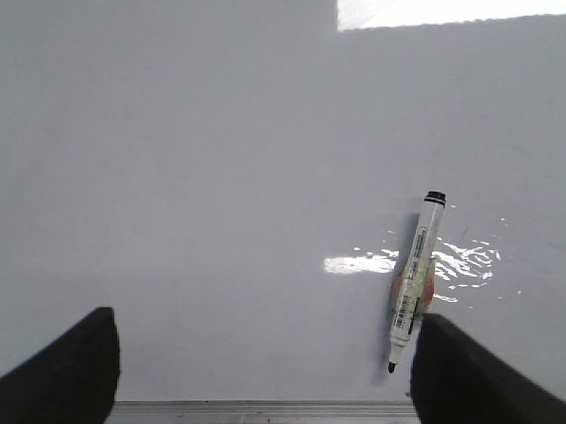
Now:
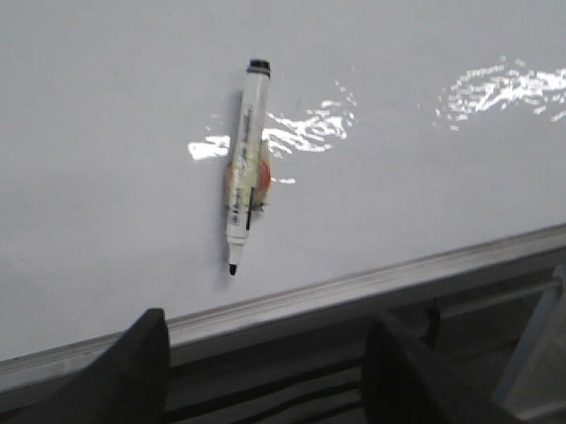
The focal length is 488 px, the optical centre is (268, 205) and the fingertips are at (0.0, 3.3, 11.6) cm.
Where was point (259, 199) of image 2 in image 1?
[422, 310]
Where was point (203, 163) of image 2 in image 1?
[375, 270]
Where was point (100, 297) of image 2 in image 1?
[277, 368]
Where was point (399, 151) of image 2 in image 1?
[559, 291]
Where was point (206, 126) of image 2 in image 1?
[382, 239]
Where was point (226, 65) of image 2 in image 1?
[405, 192]
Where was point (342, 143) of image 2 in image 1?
[503, 274]
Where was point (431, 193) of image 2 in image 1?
out of view
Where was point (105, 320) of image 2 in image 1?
[278, 388]
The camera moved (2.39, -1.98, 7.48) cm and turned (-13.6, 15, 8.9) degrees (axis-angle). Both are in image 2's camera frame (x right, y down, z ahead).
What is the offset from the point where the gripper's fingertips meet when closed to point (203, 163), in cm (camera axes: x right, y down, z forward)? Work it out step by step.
In image 1: (375, 270)
Lens distortion: small
With the camera's turn undone = (375, 270) rotated by (13.6, -15, -8.9) degrees = (245, 146)
Disparity in x = 245 − 203 = 42 px
Pixels from centre = 245 − 268 = -23 px
Depth = (focal length × move right − pixels from centre × move ahead) ÷ disparity = (488 × 2.39 − (-23) × 7.48) ÷ 42 = (1166.32 − (-172.04)) ÷ 42 = 1338.36 ÷ 42 = 31.9 cm
Right of the camera = (x − centre x) × depth ÷ focal length = (203 − 268) × 31.9 ÷ 488 = -4.2 cm
Down from the camera = (y − centre y) × depth ÷ focal length = (163 − 205) × 31.9 ÷ 488 = -2.7 cm
From the fingertips = (right, down, depth) − fingertips = (-4.2, -2.7, 31.9) − (0.0, 3.3, 11.6) = (-4.2, -6.0, 20.3) cm
Between the fingers? no
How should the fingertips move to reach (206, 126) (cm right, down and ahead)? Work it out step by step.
In image 1: (382, 239)
Lens distortion: small
With the camera's turn undone = (382, 239) rotated by (13.6, -15, -8.9) degrees = (248, 115)
Disparity in x = 248 − 206 = 42 px
Pixels from centre = 248 − 268 = -20 px
Depth = (focal length × move right − pixels from centre × move ahead) ÷ disparity = (488 × 2.39 − (-20) × 7.48) ÷ 42 = (1166.32 − (-149.6)) ÷ 42 = 1315.92 ÷ 42 = 31.3 cm
Right of the camera = (x − centre x) × depth ÷ focal length = (206 − 268) × 31.3 ÷ 488 = -4.0 cm
Down from the camera = (y − centre y) × depth ÷ focal length = (126 − 205) × 31.3 ÷ 488 = -5.1 cm
From the fingertips = (right, down, depth) − fingertips = (-4.0, -5.1, 31.3) − (0.0, 3.3, 11.6) = (-4.0, -8.4, 19.7) cm
Between the fingers? no
